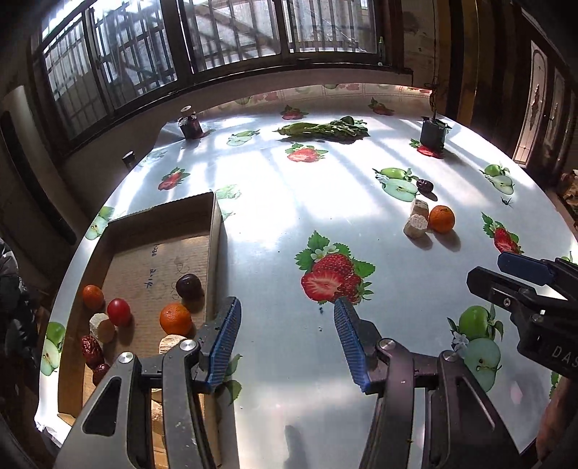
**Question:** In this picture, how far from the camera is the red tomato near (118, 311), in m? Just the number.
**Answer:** 0.177

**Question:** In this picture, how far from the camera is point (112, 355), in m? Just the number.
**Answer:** 0.165

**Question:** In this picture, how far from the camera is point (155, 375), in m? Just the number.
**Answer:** 0.063

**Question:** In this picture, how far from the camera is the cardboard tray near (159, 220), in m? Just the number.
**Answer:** 0.278

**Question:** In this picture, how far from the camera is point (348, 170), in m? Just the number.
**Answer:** 0.327

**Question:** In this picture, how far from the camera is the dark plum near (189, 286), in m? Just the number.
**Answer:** 0.199

